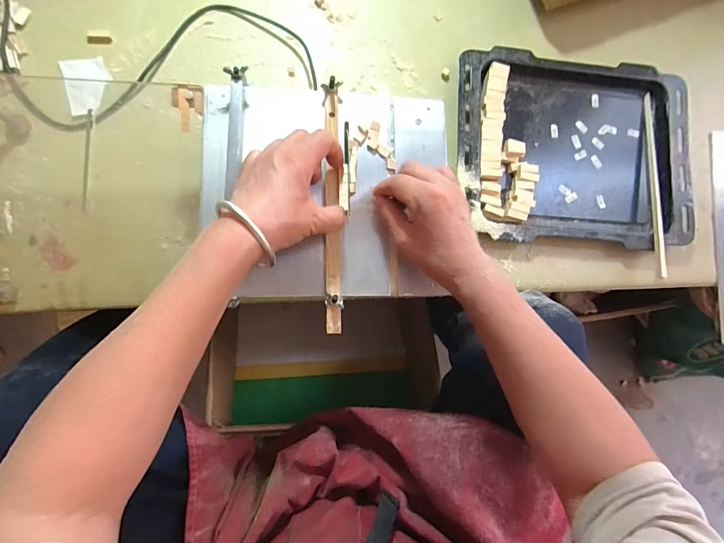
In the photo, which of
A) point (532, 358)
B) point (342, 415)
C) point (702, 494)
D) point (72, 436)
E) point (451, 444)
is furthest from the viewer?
point (702, 494)

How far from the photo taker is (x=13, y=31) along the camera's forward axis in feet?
1.45

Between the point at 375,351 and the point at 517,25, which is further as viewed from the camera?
the point at 375,351

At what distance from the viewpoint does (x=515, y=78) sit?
0.52 metres

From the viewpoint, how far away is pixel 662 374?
3.741 feet

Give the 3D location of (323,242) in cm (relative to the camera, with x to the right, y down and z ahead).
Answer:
(-4.1, -3.1, 37.9)

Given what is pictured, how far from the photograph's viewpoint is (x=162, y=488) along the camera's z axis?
358mm

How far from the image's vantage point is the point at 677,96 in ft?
1.76

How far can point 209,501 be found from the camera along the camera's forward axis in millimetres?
375

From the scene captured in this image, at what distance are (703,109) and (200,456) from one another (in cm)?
87.9

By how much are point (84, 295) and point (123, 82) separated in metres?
0.27

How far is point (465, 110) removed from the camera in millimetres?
496

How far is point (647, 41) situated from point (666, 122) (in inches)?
5.48

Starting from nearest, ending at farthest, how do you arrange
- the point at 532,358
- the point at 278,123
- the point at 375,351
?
1. the point at 532,358
2. the point at 278,123
3. the point at 375,351

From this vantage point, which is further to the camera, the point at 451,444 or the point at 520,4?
the point at 520,4

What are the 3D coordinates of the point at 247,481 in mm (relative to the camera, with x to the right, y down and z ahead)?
(-129, 236, 404)

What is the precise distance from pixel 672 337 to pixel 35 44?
59.89 inches

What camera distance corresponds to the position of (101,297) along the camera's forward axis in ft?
1.42

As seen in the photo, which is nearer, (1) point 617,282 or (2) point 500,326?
(2) point 500,326

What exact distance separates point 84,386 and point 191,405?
294mm

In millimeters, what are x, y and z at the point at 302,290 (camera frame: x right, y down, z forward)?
(-62, 20, 373)

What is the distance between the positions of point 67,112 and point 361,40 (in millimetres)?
391

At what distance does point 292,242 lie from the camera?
1.052ft
